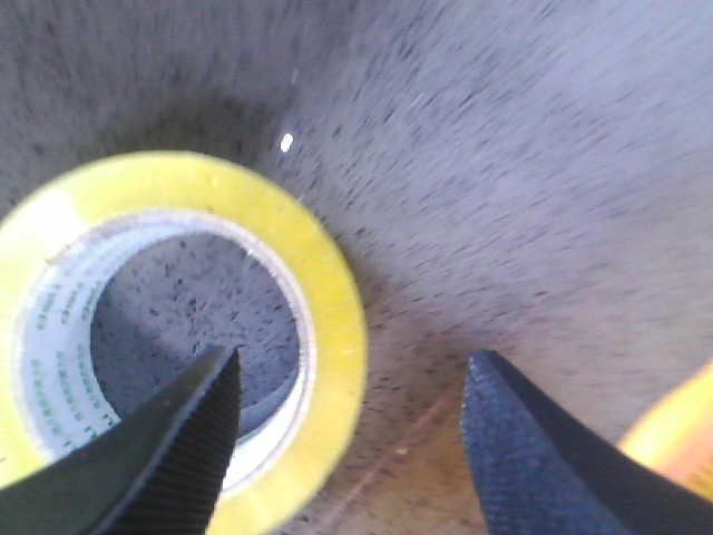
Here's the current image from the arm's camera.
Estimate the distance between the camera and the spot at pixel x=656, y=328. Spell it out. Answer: Two hundred twenty-two millimetres
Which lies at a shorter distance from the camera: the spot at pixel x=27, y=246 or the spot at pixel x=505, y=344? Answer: The spot at pixel x=27, y=246
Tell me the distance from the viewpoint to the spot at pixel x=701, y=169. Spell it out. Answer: Two hundred twenty-five millimetres
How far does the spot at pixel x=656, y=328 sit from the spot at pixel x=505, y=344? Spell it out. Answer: Sixty-two millimetres
